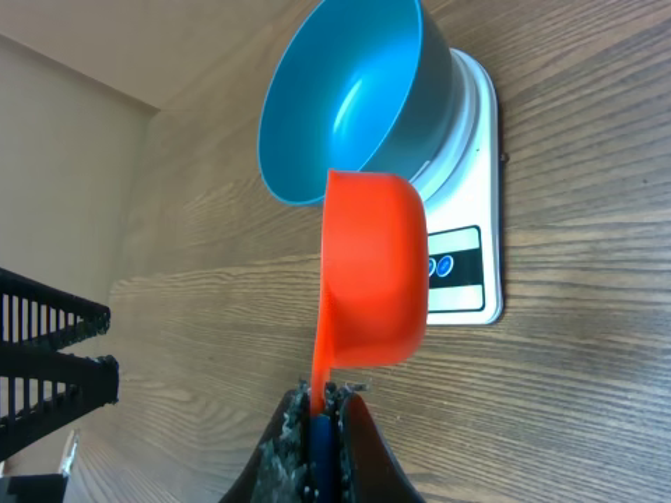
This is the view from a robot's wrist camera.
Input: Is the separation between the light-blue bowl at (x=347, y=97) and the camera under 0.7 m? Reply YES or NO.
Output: YES.
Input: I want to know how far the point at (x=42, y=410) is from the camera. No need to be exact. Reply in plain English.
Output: Maybe 0.18 m.
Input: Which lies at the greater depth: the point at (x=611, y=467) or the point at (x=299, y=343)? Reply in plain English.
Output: Farther: the point at (x=299, y=343)
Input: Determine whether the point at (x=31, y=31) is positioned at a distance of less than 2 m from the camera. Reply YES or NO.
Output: YES.
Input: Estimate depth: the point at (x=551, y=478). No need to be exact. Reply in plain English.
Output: That's 0.25 m.
